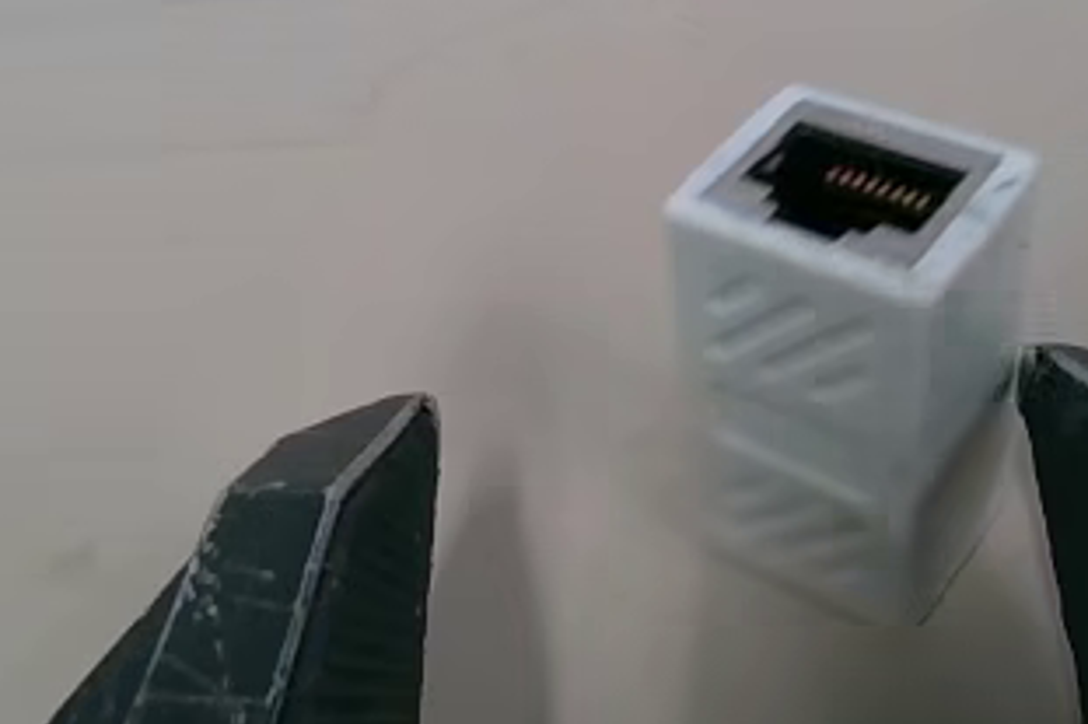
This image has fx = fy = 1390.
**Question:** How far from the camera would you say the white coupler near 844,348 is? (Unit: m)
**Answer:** 0.090 metres

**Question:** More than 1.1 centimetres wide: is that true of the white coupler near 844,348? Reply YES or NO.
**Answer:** YES

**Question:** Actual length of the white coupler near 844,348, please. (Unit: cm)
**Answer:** 3.7 centimetres

